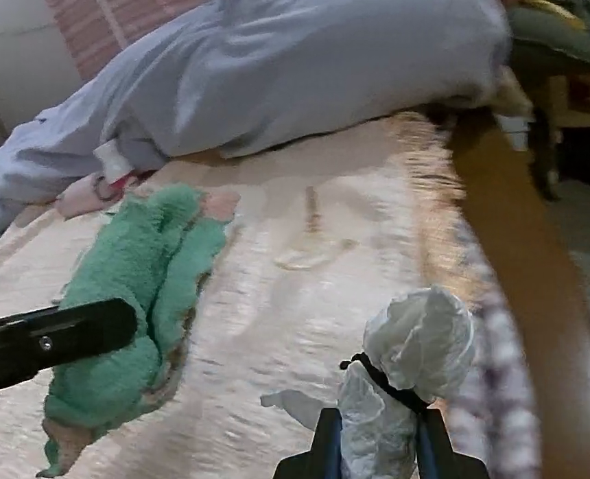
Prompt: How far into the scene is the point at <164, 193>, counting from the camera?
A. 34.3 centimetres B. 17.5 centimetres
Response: B

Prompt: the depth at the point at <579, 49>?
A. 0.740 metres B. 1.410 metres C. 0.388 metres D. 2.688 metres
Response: C

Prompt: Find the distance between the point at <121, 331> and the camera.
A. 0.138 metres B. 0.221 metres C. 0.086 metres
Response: A

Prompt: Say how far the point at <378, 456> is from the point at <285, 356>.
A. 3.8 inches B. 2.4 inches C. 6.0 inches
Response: C

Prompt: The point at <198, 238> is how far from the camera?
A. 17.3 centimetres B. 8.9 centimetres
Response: A

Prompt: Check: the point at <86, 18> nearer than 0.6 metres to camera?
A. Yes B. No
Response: B

